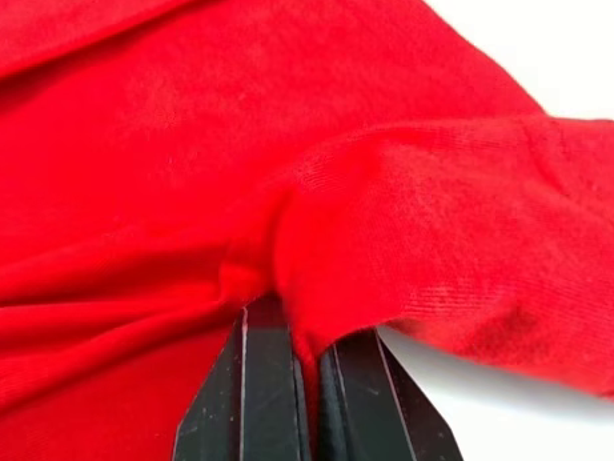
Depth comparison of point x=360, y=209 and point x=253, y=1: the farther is point x=253, y=1.
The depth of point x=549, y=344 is 8 cm.
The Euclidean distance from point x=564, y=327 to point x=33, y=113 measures 13 cm.
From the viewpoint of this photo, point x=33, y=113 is 13 cm away.
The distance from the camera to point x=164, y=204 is 11 cm.
